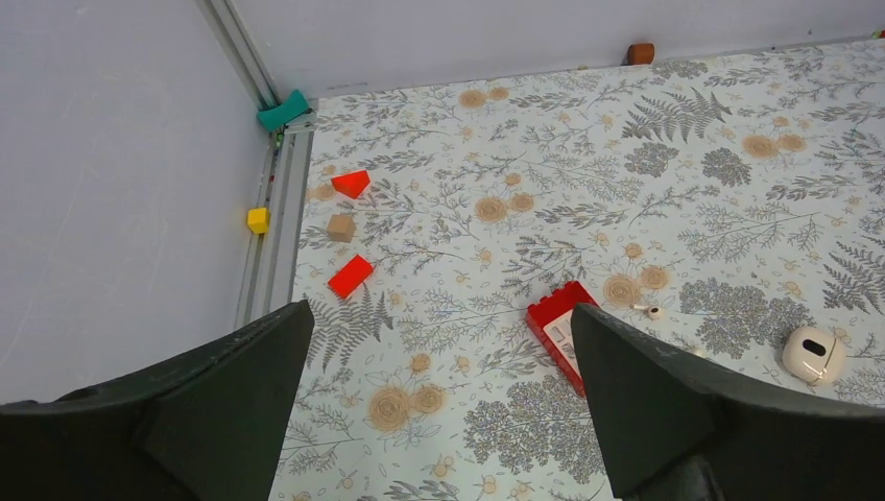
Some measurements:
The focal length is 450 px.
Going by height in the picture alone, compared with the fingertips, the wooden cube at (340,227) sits higher.
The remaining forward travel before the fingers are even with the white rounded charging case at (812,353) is 11.7 cm.
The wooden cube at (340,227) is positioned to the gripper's left.
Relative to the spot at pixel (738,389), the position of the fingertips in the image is higher.
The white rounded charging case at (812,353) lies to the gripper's right.
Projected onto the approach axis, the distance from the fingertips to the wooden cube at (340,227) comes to 30.9 cm.
